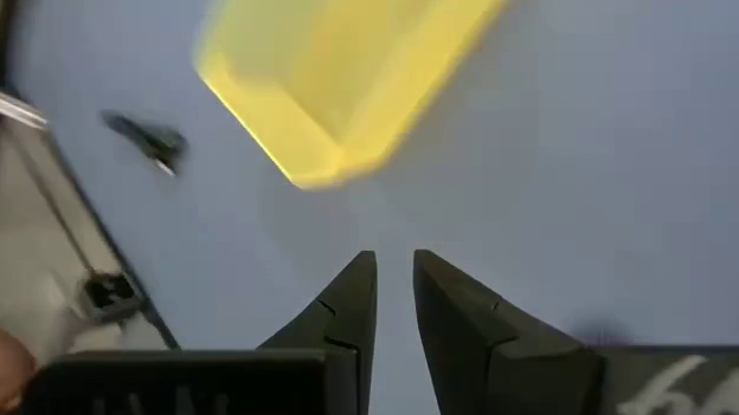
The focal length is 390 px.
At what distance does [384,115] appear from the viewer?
241 mm

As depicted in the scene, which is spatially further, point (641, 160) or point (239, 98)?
point (239, 98)

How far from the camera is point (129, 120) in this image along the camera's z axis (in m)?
0.400

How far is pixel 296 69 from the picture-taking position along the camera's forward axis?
0.897ft

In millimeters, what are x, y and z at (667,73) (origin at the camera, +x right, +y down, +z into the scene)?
(131, -59, 170)

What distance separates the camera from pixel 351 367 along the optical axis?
55 mm

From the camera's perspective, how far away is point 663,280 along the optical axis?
0.581 feet

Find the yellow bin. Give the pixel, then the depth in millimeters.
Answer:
(333, 77), 259 millimeters

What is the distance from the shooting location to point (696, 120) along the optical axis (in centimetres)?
16.6

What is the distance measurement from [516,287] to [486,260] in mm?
22

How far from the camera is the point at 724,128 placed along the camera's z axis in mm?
162

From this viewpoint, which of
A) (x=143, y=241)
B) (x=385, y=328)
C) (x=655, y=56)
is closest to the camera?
(x=655, y=56)

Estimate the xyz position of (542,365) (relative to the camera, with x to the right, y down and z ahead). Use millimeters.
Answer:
(21, 19, 46)

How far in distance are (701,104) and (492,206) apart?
99 millimetres

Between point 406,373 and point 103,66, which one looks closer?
point 406,373

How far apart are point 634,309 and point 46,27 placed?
671 mm

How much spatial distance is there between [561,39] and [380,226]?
0.472 feet

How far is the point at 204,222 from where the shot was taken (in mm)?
350
